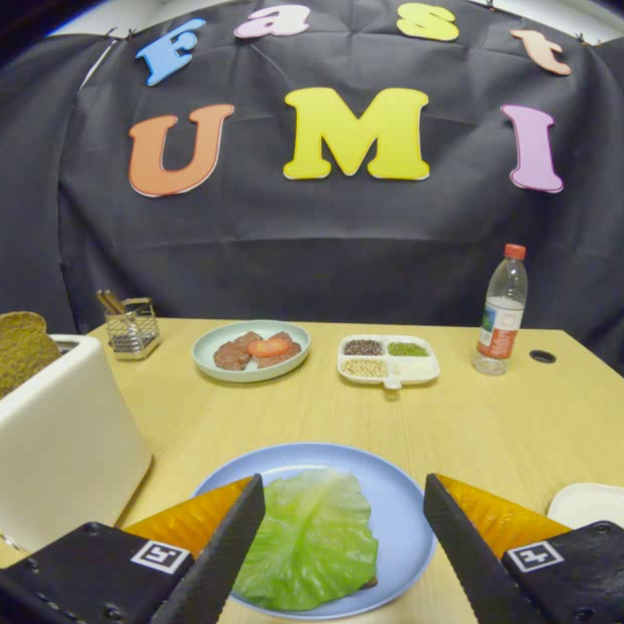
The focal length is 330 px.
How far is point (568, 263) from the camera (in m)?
0.764
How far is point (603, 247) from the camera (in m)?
0.717
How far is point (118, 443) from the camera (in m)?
0.215
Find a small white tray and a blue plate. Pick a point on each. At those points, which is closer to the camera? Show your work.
Small white tray: at (411, 369), depth ≈ 49.9 cm
Blue plate: at (393, 493), depth ≈ 25.5 cm
Depths: 25.5 < 49.9
Answer: blue plate
